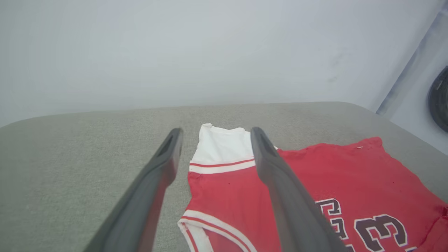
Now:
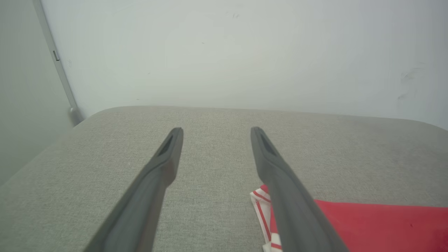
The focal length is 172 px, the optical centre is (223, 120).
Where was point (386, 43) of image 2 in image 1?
[318, 31]
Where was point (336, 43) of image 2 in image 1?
[274, 31]
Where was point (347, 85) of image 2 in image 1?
[286, 72]
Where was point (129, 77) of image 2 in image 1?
[38, 77]
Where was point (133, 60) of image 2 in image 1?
[40, 55]
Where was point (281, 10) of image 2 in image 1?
out of view
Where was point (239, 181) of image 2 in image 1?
[172, 206]
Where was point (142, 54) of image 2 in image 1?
[51, 47]
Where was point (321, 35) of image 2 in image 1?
[259, 23]
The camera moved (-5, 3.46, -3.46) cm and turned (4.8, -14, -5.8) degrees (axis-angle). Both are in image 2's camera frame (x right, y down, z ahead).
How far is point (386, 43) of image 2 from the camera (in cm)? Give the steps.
Match in image 1: (318, 31)
Lens distortion: too large to triangulate
Estimated depth: about 60.8 cm
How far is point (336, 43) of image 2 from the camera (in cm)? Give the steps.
Match in image 1: (274, 31)
Lens distortion: small
With the camera's turn undone = (274, 31) rotated by (-4.8, 14, 5.8) degrees = (330, 48)
Parallax in x = 330 - 336 = -6 px, too small to triangulate
Estimated depth: about 61.0 cm
